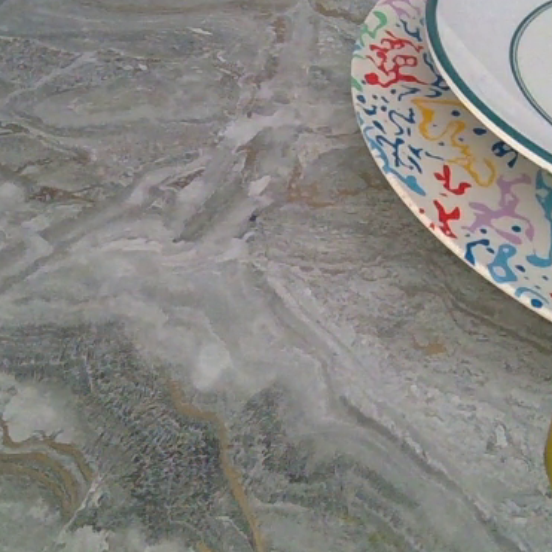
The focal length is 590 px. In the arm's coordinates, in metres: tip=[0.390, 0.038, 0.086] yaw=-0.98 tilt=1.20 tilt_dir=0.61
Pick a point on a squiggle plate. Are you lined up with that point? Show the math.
Squiggle plate: at (476, 201)
Going straight down, the gripper lands at: (266, 548)
Error right in the picture ~ 0.071 m
Error up in the picture ~ 0.095 m
Picture right, in the arm's axes = (cos(yaw), sin(yaw)) = (cos(-0.98), sin(-0.98)) = (0.557, -0.830)
Picture up, in the arm's axes = (-sin(yaw), cos(yaw)) = (0.830, 0.557)
Move = error right * picture right + error up * picture up = 0.071 * (0.557, -0.830) + 0.095 * (0.830, 0.557) = (0.118, -0.006) m
New position = tip + move = (0.390, 0.038) + (0.118, -0.006) = (0.508, 0.032) m
Distance to move = sqrt(0.118**2 + (-0.006)**2) = 0.118 m
Lined up (within 0.02 m)? 0.118 >= 0.02, so no
